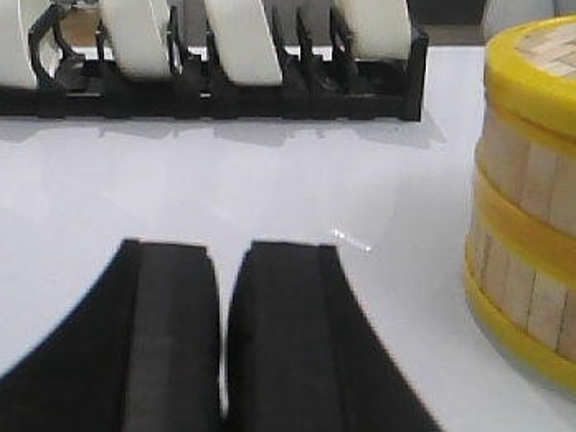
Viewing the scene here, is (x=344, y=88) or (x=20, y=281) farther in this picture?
(x=344, y=88)

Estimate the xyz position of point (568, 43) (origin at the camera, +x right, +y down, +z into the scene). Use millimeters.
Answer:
(140, -87, 412)

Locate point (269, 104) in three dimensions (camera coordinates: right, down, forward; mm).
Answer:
(-15, -96, 699)

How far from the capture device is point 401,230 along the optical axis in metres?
0.55

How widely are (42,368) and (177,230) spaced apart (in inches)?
17.79

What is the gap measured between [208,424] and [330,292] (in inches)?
1.06

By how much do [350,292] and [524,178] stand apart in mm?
312

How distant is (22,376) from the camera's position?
8.2cm

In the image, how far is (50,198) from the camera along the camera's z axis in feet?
1.85

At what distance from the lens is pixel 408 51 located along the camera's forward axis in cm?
69.9

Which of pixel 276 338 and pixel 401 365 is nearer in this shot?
pixel 276 338

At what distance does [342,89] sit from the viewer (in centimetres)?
72.5

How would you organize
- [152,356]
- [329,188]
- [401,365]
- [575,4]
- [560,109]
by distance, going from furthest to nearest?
[575,4]
[329,188]
[401,365]
[560,109]
[152,356]

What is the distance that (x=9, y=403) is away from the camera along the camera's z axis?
0.08 m

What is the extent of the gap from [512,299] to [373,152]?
9.91 inches

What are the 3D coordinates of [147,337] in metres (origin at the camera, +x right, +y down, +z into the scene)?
(-0.016, 0.014, 0.092)

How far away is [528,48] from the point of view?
0.42 meters

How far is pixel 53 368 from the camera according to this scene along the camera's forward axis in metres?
0.08

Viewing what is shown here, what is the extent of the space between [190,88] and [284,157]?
0.389ft

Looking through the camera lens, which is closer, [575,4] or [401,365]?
[401,365]

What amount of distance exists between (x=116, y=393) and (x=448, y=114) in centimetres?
68.3

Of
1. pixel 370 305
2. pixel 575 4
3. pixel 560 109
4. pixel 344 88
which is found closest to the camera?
pixel 560 109

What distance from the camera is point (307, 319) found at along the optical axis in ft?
0.32
